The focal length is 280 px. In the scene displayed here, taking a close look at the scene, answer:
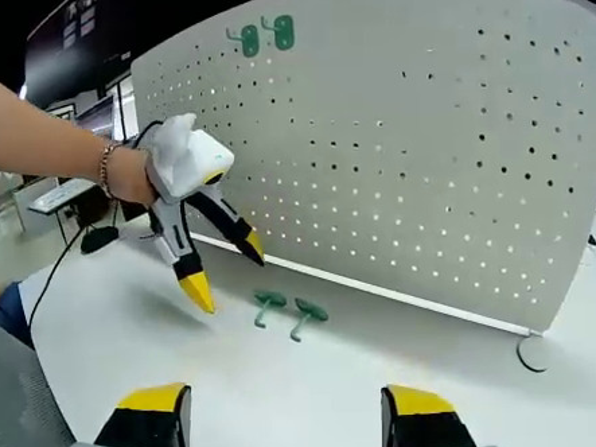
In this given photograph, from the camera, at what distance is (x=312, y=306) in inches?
12.17

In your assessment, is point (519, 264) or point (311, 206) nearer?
point (519, 264)

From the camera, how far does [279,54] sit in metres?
0.291

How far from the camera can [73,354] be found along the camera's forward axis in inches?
9.47

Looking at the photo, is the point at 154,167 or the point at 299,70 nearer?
the point at 154,167

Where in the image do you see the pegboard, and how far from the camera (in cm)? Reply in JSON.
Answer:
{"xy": [413, 127], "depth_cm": 25.1}

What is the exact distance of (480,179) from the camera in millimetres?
232

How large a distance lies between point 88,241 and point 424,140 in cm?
64.5

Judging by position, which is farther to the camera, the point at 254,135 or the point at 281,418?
the point at 254,135

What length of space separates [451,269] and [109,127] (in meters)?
0.893

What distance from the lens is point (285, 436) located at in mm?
177

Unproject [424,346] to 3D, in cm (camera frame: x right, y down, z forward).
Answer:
(13.4, 12.4, 25.6)

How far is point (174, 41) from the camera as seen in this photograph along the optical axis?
36.0cm

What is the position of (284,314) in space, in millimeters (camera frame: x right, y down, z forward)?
(-15, 105, 318)

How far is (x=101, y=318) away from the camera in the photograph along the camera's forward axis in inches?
12.15

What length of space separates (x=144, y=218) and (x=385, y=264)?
0.596m

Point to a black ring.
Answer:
(532, 353)

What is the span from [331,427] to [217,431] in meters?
0.095

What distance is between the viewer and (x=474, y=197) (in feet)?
0.792
